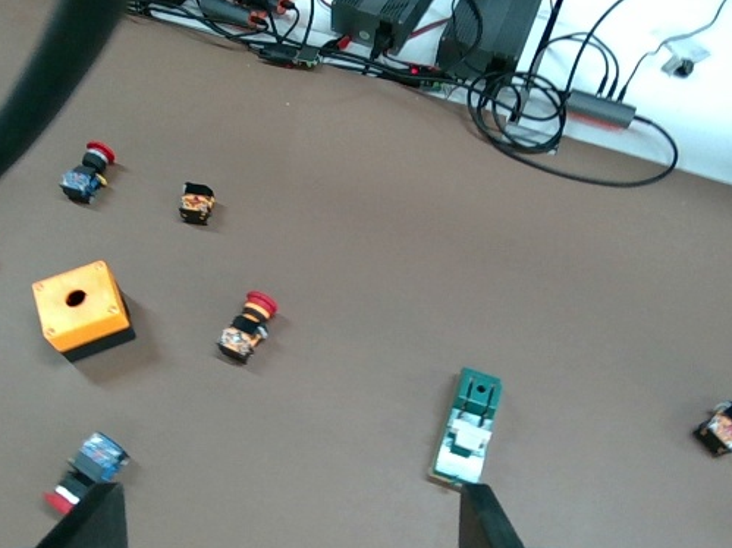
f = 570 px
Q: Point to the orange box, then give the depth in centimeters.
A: x=79, y=309, 57.7 cm
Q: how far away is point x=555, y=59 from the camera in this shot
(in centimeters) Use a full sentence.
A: Point x=555, y=59 is at a depth of 94.4 cm.
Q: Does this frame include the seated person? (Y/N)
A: N.
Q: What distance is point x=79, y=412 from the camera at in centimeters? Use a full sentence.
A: The estimated depth of point x=79, y=412 from the camera is 58.2 cm.
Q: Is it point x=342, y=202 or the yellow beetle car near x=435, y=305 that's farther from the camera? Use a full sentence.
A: I can't find the yellow beetle car in this picture.
